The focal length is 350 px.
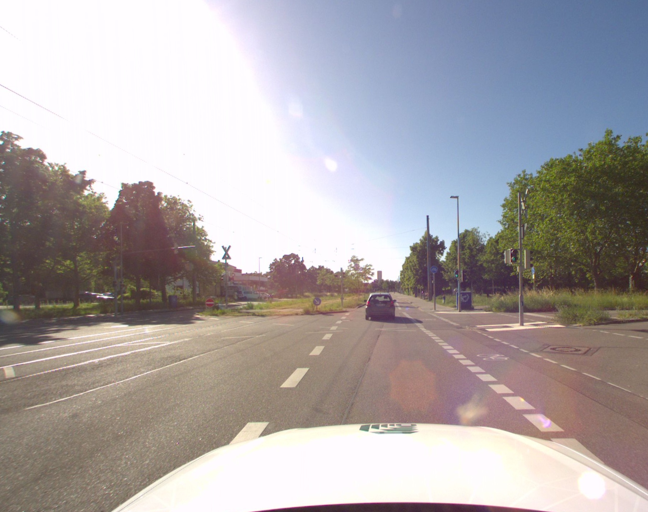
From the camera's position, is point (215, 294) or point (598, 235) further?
point (215, 294)

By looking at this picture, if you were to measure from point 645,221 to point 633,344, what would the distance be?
2337 cm

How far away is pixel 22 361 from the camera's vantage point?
9.53 metres

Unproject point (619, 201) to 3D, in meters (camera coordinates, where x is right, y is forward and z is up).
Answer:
(22.12, 23.19, 4.18)

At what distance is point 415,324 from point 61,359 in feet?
42.0

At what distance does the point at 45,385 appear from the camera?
265 inches

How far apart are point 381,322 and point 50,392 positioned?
13.9m

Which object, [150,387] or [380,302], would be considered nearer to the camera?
[150,387]

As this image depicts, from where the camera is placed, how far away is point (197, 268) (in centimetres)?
5417

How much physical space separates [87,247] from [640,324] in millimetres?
43963

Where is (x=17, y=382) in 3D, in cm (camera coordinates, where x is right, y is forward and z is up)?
(-553, 730, -235)

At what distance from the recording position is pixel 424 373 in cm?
613

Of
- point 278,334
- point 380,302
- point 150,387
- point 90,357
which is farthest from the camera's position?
point 380,302

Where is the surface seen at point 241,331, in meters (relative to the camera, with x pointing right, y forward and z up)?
(-3.26, 14.87, -3.09)

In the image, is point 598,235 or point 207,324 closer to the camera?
point 207,324

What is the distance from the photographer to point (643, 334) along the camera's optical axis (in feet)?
28.2

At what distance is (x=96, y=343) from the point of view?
12572 millimetres

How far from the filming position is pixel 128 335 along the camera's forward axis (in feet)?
48.4

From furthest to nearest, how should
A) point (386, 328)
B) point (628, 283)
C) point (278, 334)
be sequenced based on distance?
point (628, 283) → point (386, 328) → point (278, 334)

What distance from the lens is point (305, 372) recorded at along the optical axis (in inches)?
264

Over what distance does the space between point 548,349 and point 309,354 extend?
20.0ft

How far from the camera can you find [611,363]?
5892 millimetres

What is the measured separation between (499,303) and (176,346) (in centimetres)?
1910
